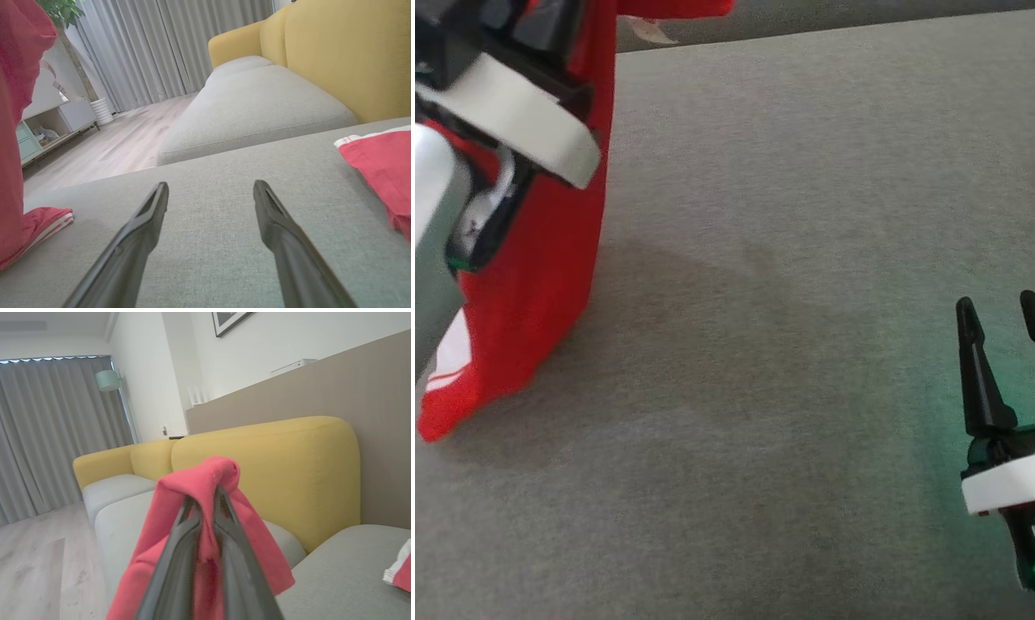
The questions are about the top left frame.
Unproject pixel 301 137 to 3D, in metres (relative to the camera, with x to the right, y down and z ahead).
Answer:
(0.170, -0.028, 0.373)

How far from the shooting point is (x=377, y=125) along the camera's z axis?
35.1cm

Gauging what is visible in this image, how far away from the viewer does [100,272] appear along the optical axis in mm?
60

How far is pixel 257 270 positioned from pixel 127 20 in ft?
13.115

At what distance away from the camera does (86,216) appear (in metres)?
0.314

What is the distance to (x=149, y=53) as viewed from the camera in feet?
11.473

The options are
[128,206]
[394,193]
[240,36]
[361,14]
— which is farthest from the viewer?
[240,36]

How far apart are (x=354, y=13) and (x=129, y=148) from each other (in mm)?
1733

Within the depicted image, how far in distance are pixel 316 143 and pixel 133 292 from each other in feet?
1.119

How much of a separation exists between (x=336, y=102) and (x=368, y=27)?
17.6cm

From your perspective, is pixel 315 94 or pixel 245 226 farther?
pixel 315 94

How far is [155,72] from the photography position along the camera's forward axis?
11.875 ft

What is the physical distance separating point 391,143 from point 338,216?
0.099 meters

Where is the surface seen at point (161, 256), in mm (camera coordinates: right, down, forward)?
(-44, 102, 202)

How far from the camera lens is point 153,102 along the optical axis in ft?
12.569

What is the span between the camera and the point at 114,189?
1.242 ft

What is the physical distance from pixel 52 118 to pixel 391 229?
3.041 meters

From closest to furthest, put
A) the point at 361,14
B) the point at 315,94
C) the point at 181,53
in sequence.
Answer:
the point at 361,14 → the point at 315,94 → the point at 181,53

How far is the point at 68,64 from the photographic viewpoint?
310.4cm

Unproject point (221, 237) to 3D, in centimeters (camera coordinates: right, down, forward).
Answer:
(1.6, 8.3, 20.3)

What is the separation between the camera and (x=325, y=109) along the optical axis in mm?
542

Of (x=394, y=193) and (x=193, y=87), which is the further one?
(x=193, y=87)

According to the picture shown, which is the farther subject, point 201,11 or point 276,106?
point 201,11
